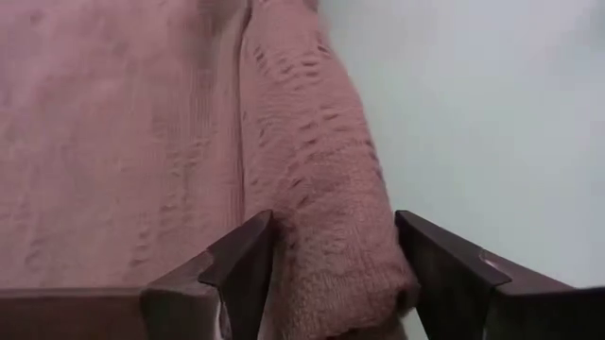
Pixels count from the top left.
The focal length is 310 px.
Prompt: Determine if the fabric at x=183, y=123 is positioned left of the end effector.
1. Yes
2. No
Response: 1.

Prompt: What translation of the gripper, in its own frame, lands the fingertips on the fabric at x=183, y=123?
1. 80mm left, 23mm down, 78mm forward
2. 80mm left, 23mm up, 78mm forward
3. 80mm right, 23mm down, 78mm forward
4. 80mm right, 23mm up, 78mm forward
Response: 2.

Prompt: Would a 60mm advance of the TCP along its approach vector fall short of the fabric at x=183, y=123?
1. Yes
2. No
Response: 1.

